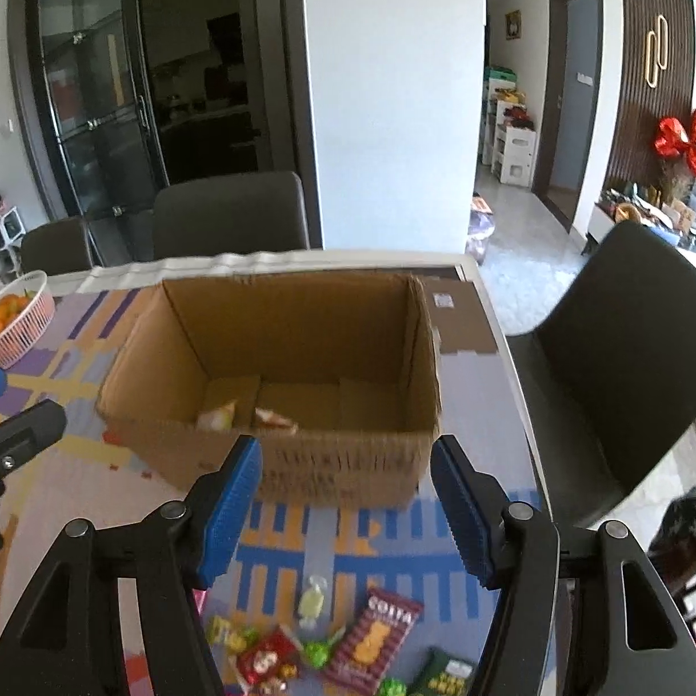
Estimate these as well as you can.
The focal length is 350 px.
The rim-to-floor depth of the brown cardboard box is 144 millimeters.
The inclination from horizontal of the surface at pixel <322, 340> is 87 deg.
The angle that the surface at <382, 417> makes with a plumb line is 85 deg.
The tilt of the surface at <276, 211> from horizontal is 65 deg.
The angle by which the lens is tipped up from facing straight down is 44 deg.
